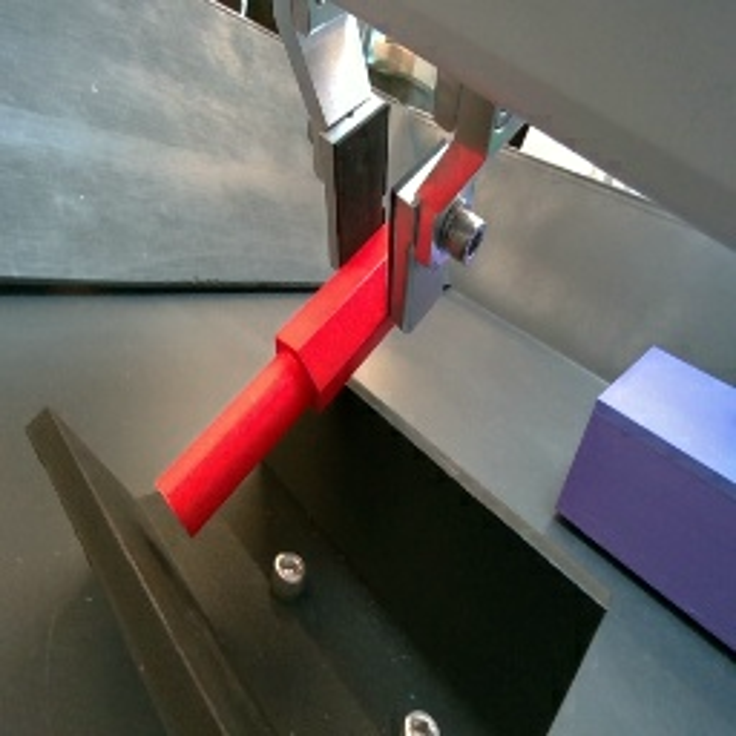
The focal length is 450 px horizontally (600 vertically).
### How far does pixel (35,665) lie from the point of view of this shot?
a) 175 mm
b) 105 mm
b

### Is pixel (96,343) located more distant from the camera compared to pixel (35,533)?
a) No
b) Yes
b

### If I drew a straight line from pixel (587,357) to pixel (222,70), how long would it be?
a) 103 mm
b) 208 mm
c) 421 mm
d) 852 mm
c

